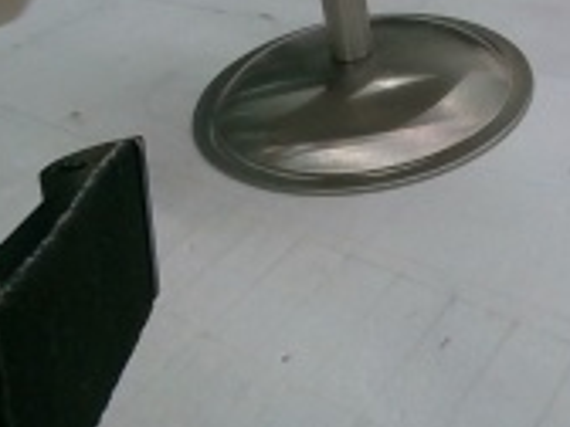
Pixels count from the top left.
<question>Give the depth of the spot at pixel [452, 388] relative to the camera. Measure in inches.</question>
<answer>In camera coordinates, the spot at pixel [452, 388] has a depth of 7.6 inches.</answer>
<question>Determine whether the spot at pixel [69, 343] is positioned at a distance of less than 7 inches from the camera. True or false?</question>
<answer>true</answer>
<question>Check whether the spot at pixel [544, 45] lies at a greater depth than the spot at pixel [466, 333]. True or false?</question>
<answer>true</answer>
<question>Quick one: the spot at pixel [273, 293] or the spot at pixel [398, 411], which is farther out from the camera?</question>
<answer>Depth comparison of the spot at pixel [398, 411] and the spot at pixel [273, 293]: the farther is the spot at pixel [273, 293].</answer>
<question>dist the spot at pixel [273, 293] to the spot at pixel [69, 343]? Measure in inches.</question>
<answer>The vector from the spot at pixel [273, 293] to the spot at pixel [69, 343] has a length of 6.1 inches.</answer>
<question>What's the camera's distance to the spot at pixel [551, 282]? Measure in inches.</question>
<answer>The camera sees the spot at pixel [551, 282] at a depth of 8.4 inches.</answer>
